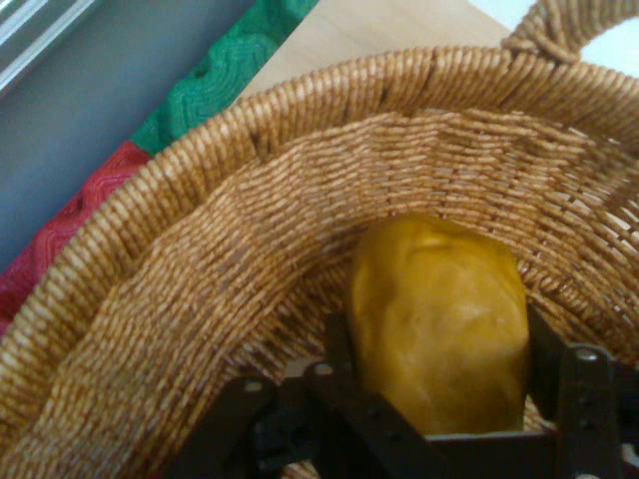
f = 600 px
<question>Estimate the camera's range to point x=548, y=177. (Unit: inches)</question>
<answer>8.6 inches.</answer>
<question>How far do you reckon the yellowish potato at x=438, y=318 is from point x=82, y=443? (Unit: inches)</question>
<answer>4.4 inches.</answer>
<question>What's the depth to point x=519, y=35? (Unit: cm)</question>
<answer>18.7 centimeters.</answer>
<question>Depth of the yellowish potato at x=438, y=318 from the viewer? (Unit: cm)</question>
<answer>15.5 centimeters.</answer>
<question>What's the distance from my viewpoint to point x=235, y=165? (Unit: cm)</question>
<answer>18.5 centimeters.</answer>
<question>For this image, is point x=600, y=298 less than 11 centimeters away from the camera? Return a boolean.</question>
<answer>False</answer>
